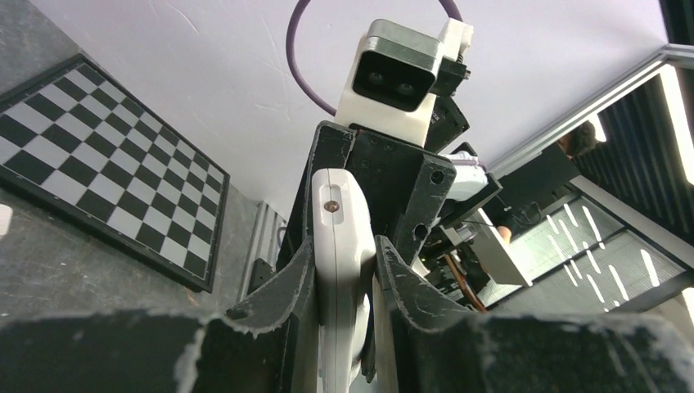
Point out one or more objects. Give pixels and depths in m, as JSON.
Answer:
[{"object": "remote", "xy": [341, 237], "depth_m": 0.113}]

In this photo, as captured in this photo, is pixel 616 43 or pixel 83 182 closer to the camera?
pixel 83 182

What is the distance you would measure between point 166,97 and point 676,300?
4.048m

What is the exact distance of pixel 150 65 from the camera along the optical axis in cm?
67.3

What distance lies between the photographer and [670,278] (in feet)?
10.108

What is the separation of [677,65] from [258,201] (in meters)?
0.960

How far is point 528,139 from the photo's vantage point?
2.810ft

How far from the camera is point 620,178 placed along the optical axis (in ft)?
10.834

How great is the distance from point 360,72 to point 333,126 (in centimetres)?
3.4

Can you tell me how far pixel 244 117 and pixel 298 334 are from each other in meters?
0.733

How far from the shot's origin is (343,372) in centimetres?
13.6

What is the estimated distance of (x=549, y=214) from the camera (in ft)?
12.769

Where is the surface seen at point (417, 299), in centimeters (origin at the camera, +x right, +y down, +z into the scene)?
(1.5, 2.3, 8.0)

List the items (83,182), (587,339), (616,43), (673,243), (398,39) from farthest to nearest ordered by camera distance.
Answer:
(673,243)
(616,43)
(83,182)
(398,39)
(587,339)

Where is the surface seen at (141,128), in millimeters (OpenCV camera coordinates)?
(-346, -113, 577)

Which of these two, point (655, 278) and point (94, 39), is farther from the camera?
point (655, 278)

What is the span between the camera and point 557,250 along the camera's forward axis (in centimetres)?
369.7

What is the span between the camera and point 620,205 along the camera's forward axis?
348.6 centimetres
